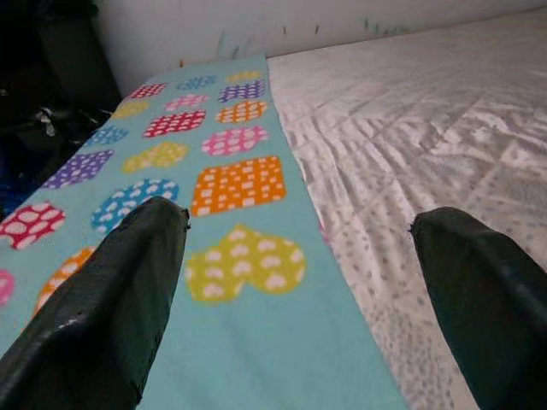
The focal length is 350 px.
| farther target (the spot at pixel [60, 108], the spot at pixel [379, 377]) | the spot at pixel [60, 108] |
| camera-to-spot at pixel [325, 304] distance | 31.6 centimeters |
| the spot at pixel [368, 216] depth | 41.7 centimeters |
